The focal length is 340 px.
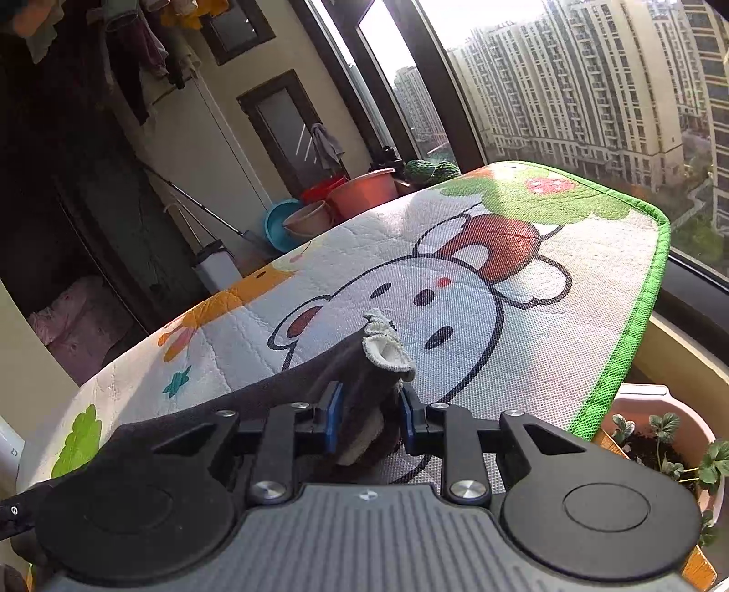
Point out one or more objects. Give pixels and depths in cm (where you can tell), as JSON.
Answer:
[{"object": "mat", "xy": [547, 318], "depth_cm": 17.9}, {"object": "potted plant", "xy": [661, 437]}, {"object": "garment", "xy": [351, 364]}]

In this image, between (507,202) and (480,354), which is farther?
(507,202)

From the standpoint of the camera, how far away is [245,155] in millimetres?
2065

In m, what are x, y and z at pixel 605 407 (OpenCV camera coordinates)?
(0.105, 0.043, 0.119)

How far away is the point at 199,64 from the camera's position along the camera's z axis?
154.5cm

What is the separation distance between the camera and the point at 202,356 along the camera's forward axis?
33.6 centimetres

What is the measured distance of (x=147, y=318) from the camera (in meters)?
1.483

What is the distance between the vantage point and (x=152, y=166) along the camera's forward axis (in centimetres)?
189.0

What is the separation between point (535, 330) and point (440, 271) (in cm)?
10.5

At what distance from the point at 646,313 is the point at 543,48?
2.496ft

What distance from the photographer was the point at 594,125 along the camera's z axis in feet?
1.795

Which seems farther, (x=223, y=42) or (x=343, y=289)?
(x=223, y=42)

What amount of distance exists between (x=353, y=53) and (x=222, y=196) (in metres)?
1.301

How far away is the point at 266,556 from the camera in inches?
1.55

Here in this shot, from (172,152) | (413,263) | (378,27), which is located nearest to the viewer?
(413,263)

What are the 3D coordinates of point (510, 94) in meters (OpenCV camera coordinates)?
(0.386, -0.581, 0.723)

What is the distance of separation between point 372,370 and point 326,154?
2329 millimetres

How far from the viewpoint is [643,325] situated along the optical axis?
14.1 cm
